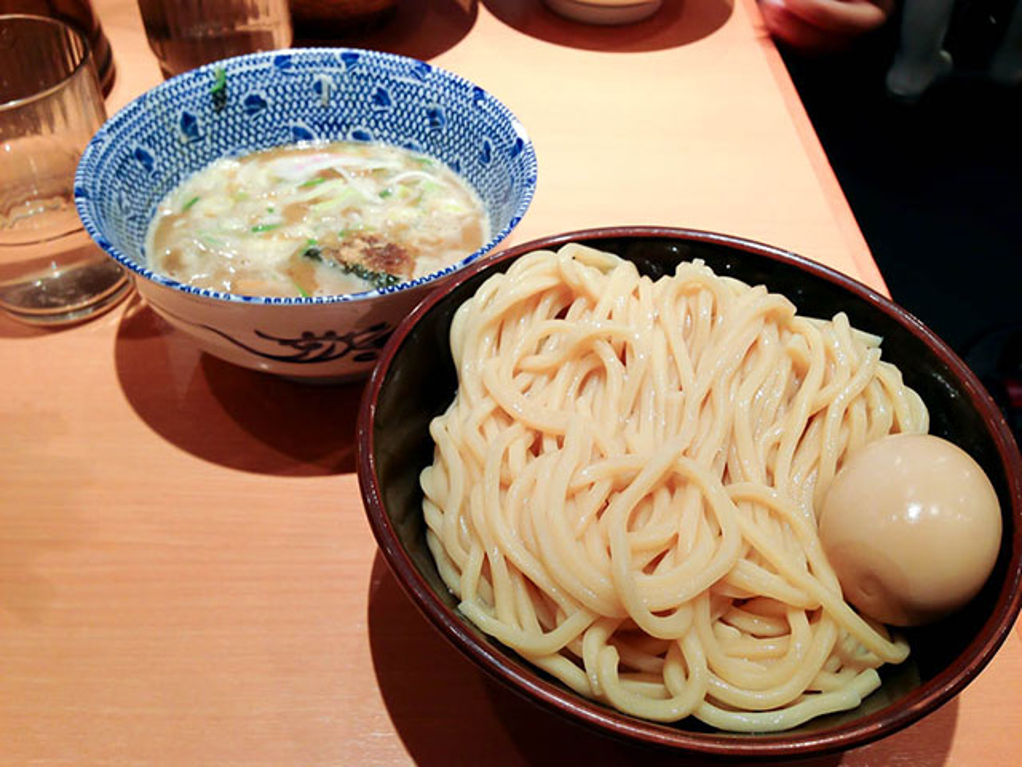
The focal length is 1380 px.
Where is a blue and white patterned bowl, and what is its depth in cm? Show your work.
Position in the image: (289, 119)
Opposite edges: (85, 227), (526, 138)
Apparent size = √((526 − 85)² + (227 − 138)²) = 450 px
True size ≈ 15.2 cm
Distance = focal length × true size ÷ apparent size = 1380 × 15.2 ÷ 450 = 46.6 cm
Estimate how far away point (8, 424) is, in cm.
43.1
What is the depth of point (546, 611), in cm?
35.3
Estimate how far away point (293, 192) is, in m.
0.479
